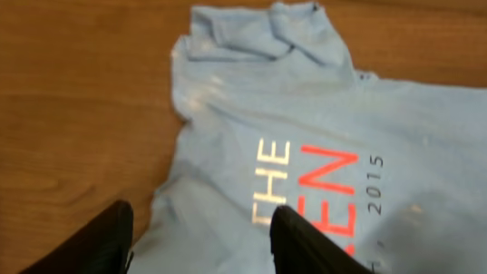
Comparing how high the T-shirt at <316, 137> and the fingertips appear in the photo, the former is higher.
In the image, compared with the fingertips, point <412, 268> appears lower.
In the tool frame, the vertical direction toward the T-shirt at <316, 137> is down.
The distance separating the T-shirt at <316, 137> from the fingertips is 24.8 centimeters.
